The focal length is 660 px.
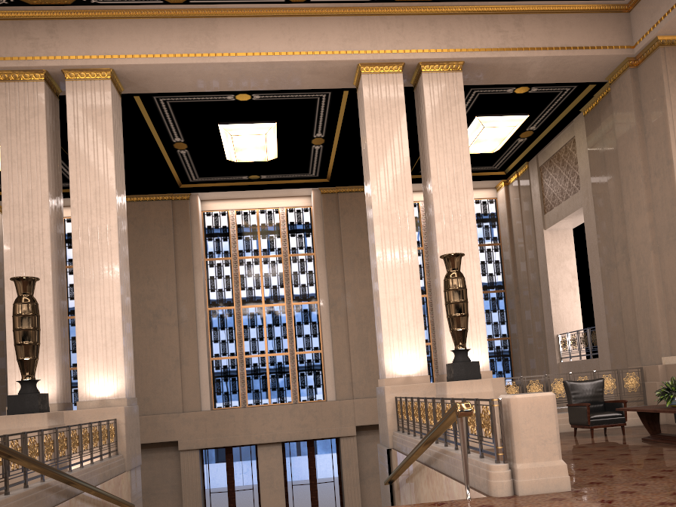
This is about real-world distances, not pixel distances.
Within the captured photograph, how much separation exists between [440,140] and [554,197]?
556 cm

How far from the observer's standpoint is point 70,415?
32.0 ft

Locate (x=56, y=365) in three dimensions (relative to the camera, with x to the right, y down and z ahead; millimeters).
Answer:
(-4331, 1724, 10205)

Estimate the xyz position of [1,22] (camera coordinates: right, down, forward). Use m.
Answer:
(-5.24, -3.57, 11.04)

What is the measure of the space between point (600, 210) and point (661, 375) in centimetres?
395

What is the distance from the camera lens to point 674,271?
1087 centimetres

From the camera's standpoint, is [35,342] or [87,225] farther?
[87,225]

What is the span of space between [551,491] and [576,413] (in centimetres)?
469

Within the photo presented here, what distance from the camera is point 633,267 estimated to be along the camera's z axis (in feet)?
39.0

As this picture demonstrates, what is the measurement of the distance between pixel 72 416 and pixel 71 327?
27.1 ft

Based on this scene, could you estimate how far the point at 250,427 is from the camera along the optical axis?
53.5ft

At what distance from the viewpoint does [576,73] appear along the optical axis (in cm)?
1245

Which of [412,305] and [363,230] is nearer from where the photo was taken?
[412,305]

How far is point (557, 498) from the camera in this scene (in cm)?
490

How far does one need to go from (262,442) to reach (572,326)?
8.14m

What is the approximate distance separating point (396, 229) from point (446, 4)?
389 centimetres

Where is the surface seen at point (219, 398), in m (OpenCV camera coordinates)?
(-3.15, 3.83, 17.35)

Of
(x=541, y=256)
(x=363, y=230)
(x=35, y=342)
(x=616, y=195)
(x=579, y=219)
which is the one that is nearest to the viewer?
(x=35, y=342)

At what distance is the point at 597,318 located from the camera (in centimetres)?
1358

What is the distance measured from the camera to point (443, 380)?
10.9m

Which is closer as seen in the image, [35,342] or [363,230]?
[35,342]

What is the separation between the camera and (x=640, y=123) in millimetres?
11791

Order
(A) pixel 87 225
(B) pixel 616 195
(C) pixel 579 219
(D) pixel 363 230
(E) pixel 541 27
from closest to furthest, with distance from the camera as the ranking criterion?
(A) pixel 87 225 < (E) pixel 541 27 < (B) pixel 616 195 < (C) pixel 579 219 < (D) pixel 363 230
